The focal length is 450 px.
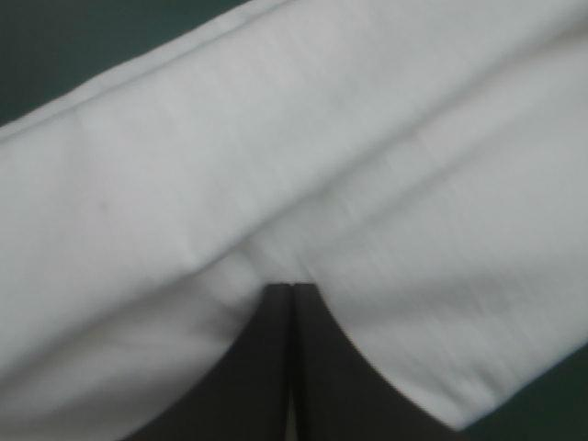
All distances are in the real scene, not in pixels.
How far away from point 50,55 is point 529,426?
17.2 centimetres

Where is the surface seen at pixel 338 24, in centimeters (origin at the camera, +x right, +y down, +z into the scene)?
(1.3, -4.7, 12.2)

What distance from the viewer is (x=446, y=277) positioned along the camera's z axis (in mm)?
128

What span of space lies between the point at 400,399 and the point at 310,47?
0.088m

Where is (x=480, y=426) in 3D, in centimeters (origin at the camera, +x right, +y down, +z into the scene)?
(5.6, 6.7, 13.5)

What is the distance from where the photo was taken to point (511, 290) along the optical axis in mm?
132

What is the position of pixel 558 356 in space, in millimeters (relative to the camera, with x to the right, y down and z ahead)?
(78, 46, 133)

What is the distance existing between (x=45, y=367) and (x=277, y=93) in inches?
3.42

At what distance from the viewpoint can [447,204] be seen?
13.0cm

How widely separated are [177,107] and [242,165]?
2.2 centimetres

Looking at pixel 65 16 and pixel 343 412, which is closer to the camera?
pixel 343 412

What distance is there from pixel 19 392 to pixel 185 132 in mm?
73

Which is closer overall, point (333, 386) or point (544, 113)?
point (333, 386)

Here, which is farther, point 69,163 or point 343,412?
point 69,163

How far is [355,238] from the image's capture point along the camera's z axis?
0.125m

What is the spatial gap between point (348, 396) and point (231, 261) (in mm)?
56

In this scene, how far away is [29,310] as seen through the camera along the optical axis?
103 millimetres

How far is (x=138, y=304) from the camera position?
0.373 feet

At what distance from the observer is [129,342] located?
0.373 ft

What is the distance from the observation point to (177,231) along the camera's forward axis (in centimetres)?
10.8

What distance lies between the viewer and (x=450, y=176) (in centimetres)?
13.1
